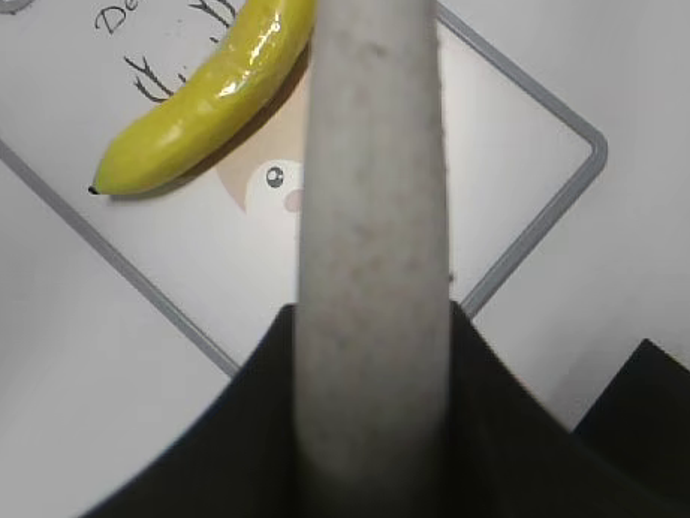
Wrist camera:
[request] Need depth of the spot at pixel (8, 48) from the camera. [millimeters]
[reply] 426 mm
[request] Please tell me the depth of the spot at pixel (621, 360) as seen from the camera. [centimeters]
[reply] 37.1 cm
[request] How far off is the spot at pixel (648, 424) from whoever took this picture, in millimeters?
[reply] 365 mm
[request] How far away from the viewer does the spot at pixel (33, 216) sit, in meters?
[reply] 0.426 m
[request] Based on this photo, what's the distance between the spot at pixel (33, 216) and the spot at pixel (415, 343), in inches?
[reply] 15.3 in
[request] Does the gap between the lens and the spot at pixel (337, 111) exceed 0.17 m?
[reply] no
